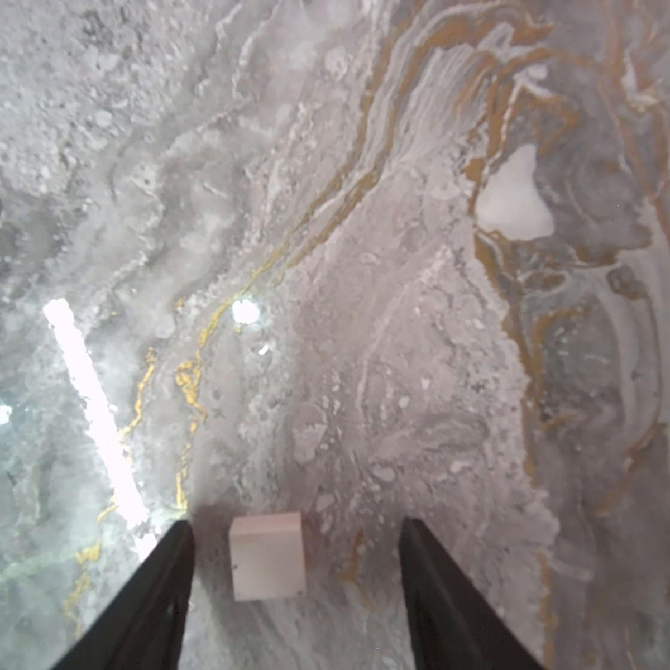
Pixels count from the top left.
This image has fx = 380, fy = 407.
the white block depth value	9.3 centimetres
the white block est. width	1.8 centimetres
